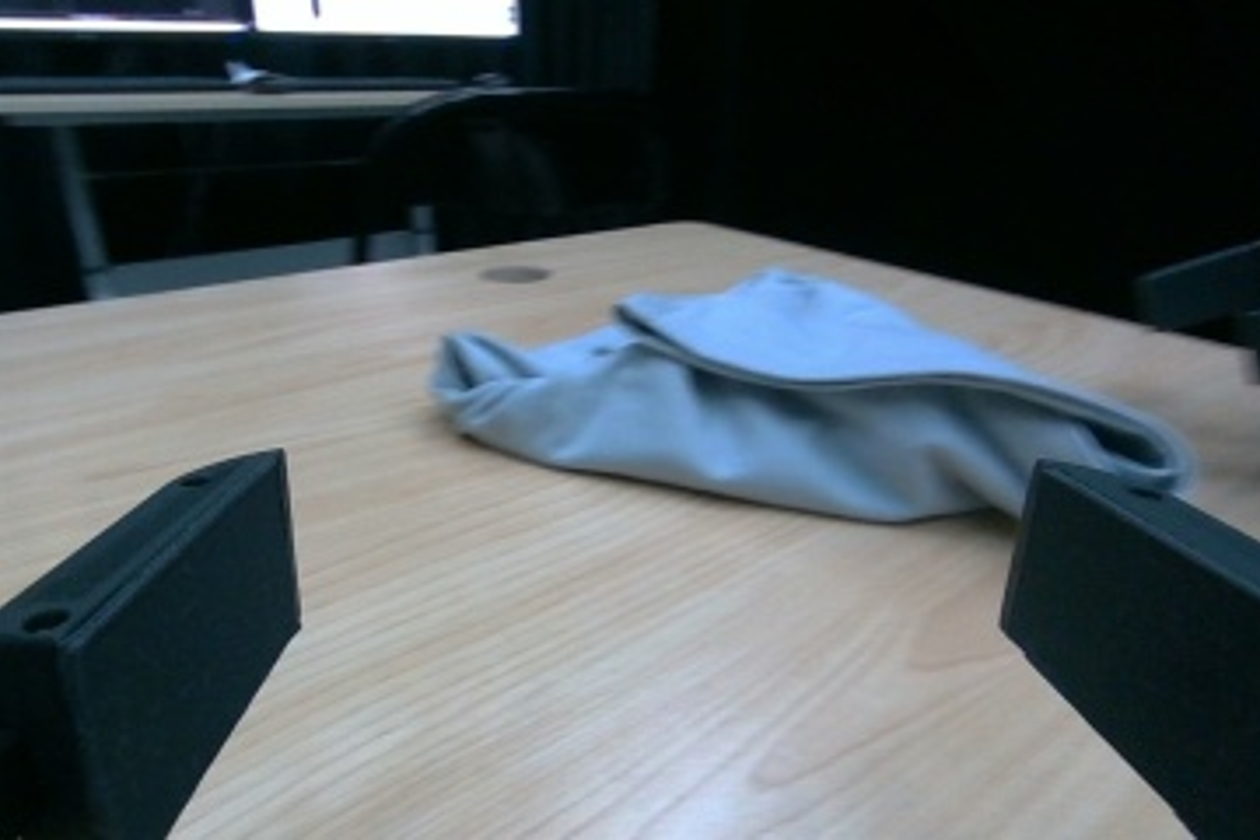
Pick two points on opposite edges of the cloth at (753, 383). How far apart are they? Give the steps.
True size ≈ 24.0 cm
Opposite edges: (464, 333), (1192, 460)
Size in the image = √((1192 − 464)² + (460 − 333)²) = 739 px
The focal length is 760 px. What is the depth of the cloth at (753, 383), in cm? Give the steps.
Depth = focal length × true size ÷ size in the image = 760 × 24.0 ÷ 739 = 24.7 cm
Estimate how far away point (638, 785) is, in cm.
15.6
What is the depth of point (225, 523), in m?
0.074
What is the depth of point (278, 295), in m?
0.485
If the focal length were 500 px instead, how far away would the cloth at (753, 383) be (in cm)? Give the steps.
Depth = focal length × true size ÷ size in the image = 500 × 24.0 ÷ 739 = 16.2 cm
